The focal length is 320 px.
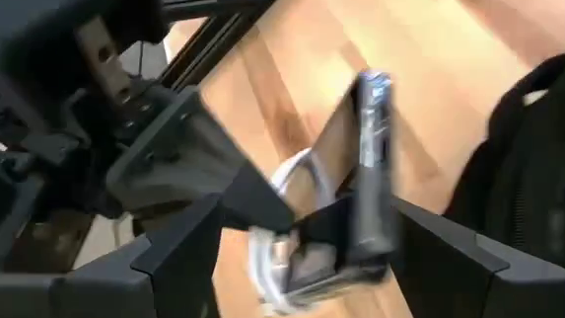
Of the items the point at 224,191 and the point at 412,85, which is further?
the point at 412,85

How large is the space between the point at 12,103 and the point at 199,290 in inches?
3.46

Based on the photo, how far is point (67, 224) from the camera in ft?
0.540

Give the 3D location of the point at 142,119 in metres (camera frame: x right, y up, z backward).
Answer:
(-0.063, 0.018, -0.143)

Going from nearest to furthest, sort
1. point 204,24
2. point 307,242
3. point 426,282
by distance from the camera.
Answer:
point 426,282 < point 307,242 < point 204,24

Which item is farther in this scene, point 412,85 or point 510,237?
point 412,85

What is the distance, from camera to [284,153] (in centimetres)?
36.9

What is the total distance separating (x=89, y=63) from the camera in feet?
0.379

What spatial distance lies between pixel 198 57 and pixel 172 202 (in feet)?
1.275

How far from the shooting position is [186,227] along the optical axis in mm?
77

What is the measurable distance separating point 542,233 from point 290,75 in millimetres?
290

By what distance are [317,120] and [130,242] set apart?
29.6 cm

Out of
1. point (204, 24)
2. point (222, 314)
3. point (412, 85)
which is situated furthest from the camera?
point (204, 24)

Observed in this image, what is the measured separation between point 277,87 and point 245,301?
0.839 ft

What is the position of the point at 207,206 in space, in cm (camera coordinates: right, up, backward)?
(-2.2, -1.4, -9.2)

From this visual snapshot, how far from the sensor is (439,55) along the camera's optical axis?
0.280 metres

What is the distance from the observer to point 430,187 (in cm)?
26.4

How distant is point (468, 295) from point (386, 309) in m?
0.227

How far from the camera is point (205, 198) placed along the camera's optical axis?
99 mm

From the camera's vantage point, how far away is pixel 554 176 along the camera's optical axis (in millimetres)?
173

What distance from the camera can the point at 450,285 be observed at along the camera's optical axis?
71 mm

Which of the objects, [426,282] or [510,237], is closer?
[426,282]

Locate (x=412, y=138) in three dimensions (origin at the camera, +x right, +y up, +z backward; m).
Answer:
(0.114, 0.018, -0.281)
